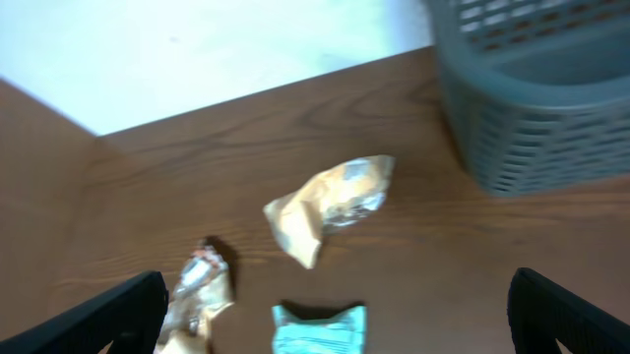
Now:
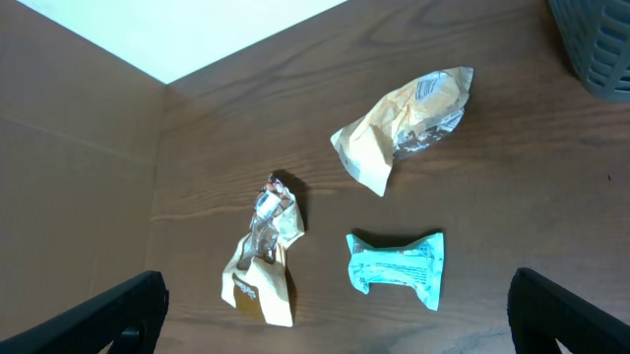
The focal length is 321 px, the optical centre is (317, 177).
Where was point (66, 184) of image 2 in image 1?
out of view
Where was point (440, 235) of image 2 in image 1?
[361, 308]
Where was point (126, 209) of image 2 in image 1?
[26, 272]
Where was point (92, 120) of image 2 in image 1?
[2, 169]
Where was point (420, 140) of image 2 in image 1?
[346, 216]
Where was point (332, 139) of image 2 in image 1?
[265, 209]
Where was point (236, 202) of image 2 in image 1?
[161, 267]
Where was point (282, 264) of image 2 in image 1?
[204, 337]
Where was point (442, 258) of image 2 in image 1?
[363, 331]
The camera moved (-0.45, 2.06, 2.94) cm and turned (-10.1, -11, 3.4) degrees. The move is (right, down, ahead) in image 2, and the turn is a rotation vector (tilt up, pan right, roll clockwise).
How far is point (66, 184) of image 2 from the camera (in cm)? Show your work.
In image 1: out of view, so can't triangulate
Estimated depth ≈ 57.1 cm
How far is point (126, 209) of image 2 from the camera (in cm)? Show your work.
In image 1: (26, 272)
Lens distortion: small
Corrected for the turn = (26, 272) rotated by (10.1, 11, -3.4) degrees = (134, 217)
Parallax in x = 134 − 126 = 8 px, too small to triangulate
Estimated depth ≈ 65.6 cm
